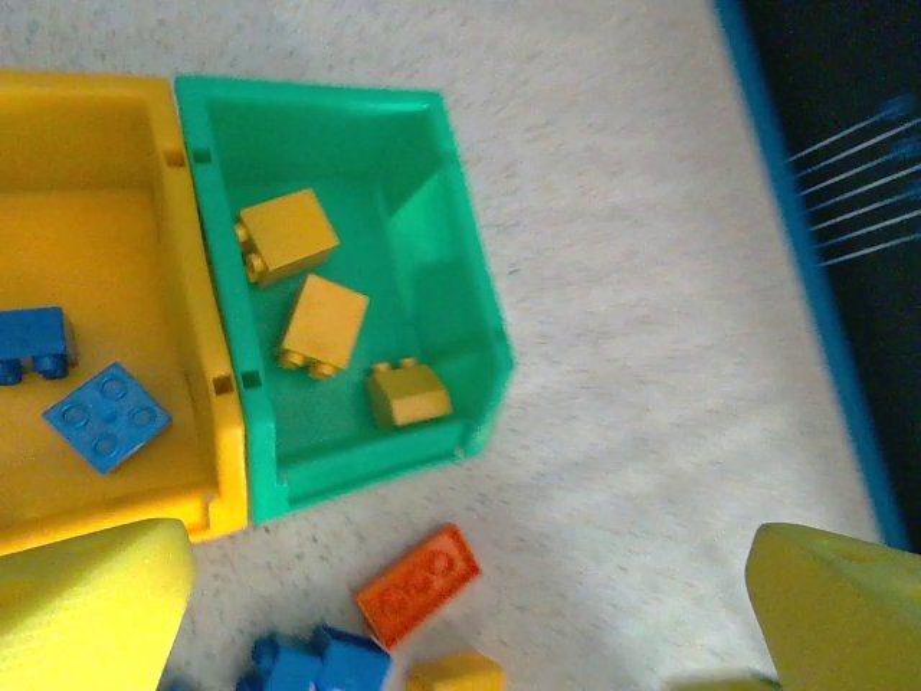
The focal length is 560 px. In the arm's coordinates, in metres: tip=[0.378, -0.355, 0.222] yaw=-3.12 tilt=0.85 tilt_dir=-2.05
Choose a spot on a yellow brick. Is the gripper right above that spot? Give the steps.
Yellow brick: at (407, 395)
Spot straight below the gripper: (277, 510)
Gap right in the image ≈ 0.059 m
Gap up in the image ≈ 0.055 m
Image right, in the arm's axes = (cos(yaw), sin(yaw)) = (cos(-3.12), sin(-3.12)) = (-1.000, -0.022)
Image up, in the arm's axes = (-sin(yaw), cos(yaw)) = (0.022, -1.000)
Move = gap right × image right + gap up × image up = 0.059 × (-1.000, -0.022) + 0.055 × (0.022, -1.000) = (-0.058, -0.056) m
Target = tip + move = (0.378, -0.355) + (-0.058, -0.056) = (0.320, -0.411) m
Length of the move = √((-0.058)² + (-0.056)²) = 0.081 m
Lined up (within 0.02 m)? 0.081 ≥ 0.02, so no
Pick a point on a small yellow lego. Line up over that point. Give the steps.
Small yellow lego: at (285, 236)
Spot straight below the gripper: (277, 510)
Gap right in the image ≈ -0.006 m
Gap up in the image ≈ 0.125 m
Image right, in the arm's axes = (cos(yaw), sin(yaw)) = (cos(-3.12), sin(-3.12)) = (-1.000, -0.022)
Image up, in the arm's axes = (-sin(yaw), cos(yaw)) = (0.022, -1.000)
Move = gap right × image right + gap up × image up = -0.006 × (-1.000, -0.022) + 0.125 × (0.022, -1.000) = (0.009, -0.125) m
Target = tip + move = (0.378, -0.355) + (0.009, -0.125) = (0.387, -0.480) m
Length of the move = √(0.009² + (-0.125)²) = 0.125 m
Lined up before the move (within 0.02 m)? 0.125 ≥ 0.02, so no
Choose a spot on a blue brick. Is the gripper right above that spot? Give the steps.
Blue brick: at (110, 416)
Spot straight below the gripper: (277, 510)
Gap right in the image ≈ -0.066 m
Gap up in the image ≈ 0.034 m
Image right, in the arm's axes = (cos(yaw), sin(yaw)) = (cos(-3.12), sin(-3.12)) = (-1.000, -0.022)
Image up, in the arm's axes = (-sin(yaw), cos(yaw)) = (0.022, -1.000)
Move = gap right × image right + gap up × image up = -0.066 × (-1.000, -0.022) + 0.034 × (0.022, -1.000) = (0.067, -0.033) m
Target = tip + move = (0.378, -0.355) + (0.067, -0.033) = (0.445, -0.388) m
Length of the move = √(0.067² + (-0.033)²) = 0.075 m
Lined up (within 0.02 m)? 0.075 ≥ 0.02, so no
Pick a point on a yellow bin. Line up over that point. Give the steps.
Yellow bin: at (101, 236)
Spot straight below the gripper: (277, 510)
Gap right in the image ≈ -0.084 m
Gap up in the image ≈ 0.122 m
Image right, in the arm's axes = (cos(yaw), sin(yaw)) = (cos(-3.12), sin(-3.12)) = (-1.000, -0.022)
Image up, in the arm's axes = (-sin(yaw), cos(yaw)) = (0.022, -1.000)
Move = gap right × image right + gap up × image up = -0.084 × (-1.000, -0.022) + 0.122 × (0.022, -1.000) = (0.087, -0.120) m
Target = tip + move = (0.378, -0.355) + (0.087, -0.120) = (0.465, -0.475) m
Length of the move = √(0.087² + (-0.120)²) = 0.148 m
Lined up before the move (within 0.02 m)? 0.148 ≥ 0.02, so no
